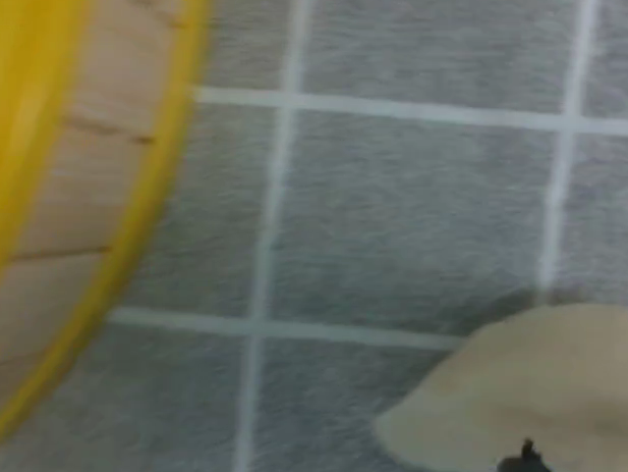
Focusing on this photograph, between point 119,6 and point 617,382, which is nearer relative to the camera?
point 119,6

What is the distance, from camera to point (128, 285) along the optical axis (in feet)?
0.552

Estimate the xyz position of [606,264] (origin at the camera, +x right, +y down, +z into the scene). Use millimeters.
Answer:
(50, 5, 156)

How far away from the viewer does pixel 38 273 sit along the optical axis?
0.430 ft

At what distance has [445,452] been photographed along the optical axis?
0.158 meters

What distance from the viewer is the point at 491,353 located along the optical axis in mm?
156

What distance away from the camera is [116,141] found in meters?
0.139

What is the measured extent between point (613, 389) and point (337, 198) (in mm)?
58

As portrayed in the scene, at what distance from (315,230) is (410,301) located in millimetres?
21

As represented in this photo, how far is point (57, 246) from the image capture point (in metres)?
0.133

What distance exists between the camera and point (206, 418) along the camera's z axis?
165mm

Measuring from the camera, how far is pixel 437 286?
16.0 cm

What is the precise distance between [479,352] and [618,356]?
2.3 cm

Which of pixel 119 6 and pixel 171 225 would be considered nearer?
pixel 119 6

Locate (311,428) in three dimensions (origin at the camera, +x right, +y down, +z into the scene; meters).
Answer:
(0.000, 0.034, 0.163)

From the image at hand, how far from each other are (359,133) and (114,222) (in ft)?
0.147

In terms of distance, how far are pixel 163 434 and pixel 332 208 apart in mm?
51

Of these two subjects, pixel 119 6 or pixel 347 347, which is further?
pixel 347 347

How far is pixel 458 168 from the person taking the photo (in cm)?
16.1

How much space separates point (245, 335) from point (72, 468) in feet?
0.132

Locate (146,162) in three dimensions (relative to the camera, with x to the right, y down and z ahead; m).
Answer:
(-0.027, -0.012, 0.155)
